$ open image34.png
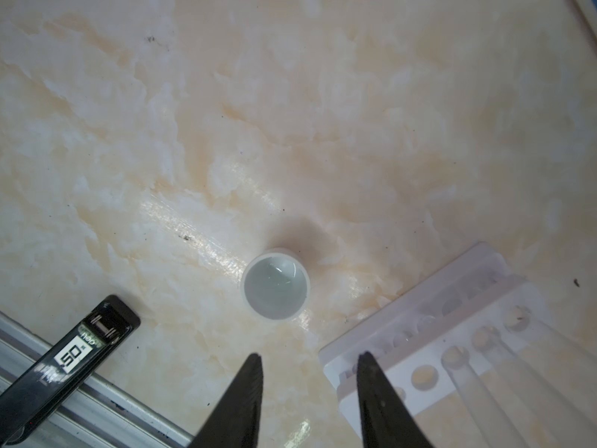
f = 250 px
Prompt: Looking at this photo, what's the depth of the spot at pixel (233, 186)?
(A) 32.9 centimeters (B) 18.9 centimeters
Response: B

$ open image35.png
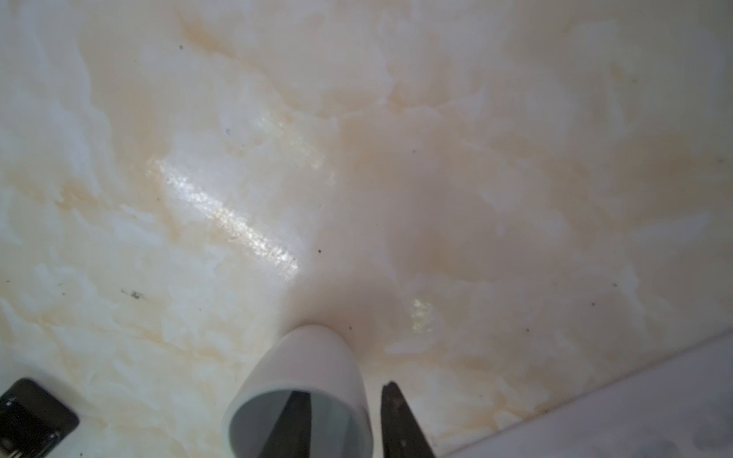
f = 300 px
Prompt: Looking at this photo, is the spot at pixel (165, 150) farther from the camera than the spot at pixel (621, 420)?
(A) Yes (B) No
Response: B

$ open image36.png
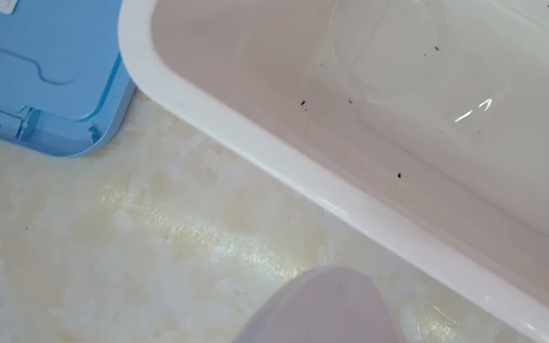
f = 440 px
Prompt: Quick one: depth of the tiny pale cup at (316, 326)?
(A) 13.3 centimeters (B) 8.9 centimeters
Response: B

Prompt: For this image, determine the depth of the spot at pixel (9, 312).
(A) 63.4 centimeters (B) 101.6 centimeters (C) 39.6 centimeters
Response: C

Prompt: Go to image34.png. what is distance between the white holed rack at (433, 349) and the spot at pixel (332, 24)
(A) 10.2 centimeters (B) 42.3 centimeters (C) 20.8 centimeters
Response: C

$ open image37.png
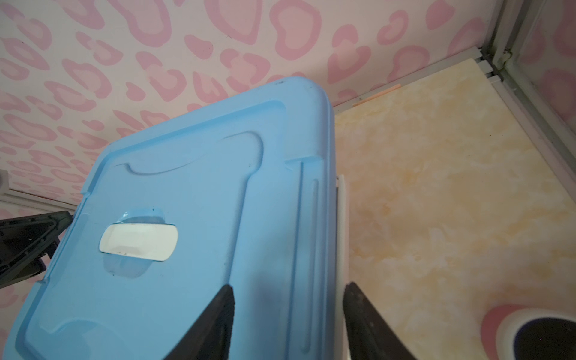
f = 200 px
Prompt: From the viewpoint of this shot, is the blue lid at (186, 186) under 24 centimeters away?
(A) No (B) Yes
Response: B

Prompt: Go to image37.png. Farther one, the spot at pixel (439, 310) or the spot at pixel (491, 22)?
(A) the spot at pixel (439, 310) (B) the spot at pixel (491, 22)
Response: B

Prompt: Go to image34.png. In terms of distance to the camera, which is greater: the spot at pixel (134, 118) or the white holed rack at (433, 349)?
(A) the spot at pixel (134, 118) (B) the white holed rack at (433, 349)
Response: A

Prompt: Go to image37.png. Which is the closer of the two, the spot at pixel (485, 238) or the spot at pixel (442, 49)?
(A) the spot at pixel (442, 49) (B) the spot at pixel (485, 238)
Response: B

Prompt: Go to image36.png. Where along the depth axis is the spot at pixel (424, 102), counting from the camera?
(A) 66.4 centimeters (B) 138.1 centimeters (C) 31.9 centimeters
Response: C

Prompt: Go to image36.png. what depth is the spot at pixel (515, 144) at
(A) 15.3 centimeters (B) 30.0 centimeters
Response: B

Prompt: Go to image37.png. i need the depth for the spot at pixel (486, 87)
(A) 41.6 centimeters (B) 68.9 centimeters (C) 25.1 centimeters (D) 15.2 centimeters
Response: C

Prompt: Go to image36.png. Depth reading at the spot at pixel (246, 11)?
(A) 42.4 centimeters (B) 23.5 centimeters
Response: B

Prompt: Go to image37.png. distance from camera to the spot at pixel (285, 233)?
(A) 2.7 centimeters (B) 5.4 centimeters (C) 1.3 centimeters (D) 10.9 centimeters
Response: D

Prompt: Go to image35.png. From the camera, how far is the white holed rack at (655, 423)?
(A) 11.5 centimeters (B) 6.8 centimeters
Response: A

